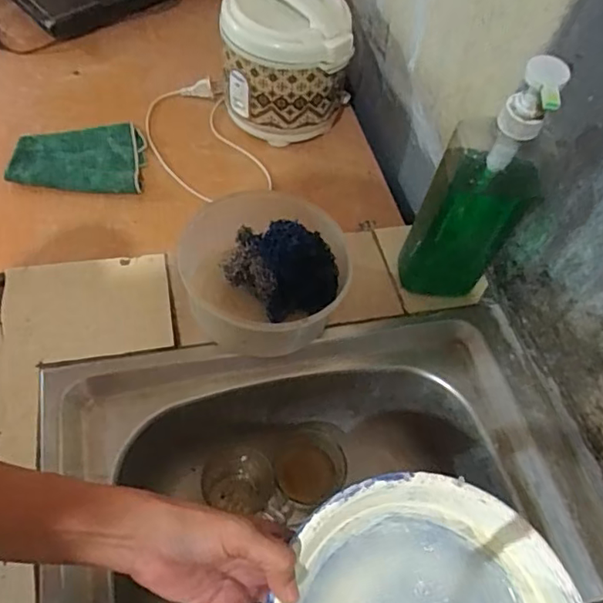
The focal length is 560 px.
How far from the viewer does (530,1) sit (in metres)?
0.516

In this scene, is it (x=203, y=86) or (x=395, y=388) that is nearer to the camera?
(x=395, y=388)

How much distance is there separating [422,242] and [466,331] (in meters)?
0.118

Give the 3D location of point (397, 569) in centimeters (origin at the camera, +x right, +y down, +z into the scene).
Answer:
(6.8, 18.9, 39.2)

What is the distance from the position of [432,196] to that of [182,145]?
463 mm

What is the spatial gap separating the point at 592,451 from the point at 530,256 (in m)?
0.204

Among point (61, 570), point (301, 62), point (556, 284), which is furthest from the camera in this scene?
point (301, 62)

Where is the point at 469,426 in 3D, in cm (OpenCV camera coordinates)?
(17.8, 13.3, 58.9)

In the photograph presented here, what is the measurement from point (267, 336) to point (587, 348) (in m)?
0.302

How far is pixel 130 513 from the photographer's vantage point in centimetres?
34.3

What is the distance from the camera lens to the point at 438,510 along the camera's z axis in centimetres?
39.4

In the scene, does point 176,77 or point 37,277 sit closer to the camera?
point 37,277

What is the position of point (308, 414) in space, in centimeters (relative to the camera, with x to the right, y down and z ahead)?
(0.9, 13.3, 65.1)

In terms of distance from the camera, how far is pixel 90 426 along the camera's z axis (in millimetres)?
523

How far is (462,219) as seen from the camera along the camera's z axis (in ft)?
1.839

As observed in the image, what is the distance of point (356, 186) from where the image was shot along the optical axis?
0.828 m

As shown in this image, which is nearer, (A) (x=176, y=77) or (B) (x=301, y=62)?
(B) (x=301, y=62)

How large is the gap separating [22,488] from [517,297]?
51.8cm

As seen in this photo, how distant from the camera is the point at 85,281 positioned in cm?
59.8

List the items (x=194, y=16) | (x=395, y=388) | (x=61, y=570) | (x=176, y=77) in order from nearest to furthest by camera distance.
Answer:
1. (x=61, y=570)
2. (x=395, y=388)
3. (x=176, y=77)
4. (x=194, y=16)

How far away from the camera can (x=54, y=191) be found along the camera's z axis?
0.810 metres

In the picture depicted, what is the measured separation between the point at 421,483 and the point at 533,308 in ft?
0.977

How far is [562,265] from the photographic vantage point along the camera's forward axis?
540 mm
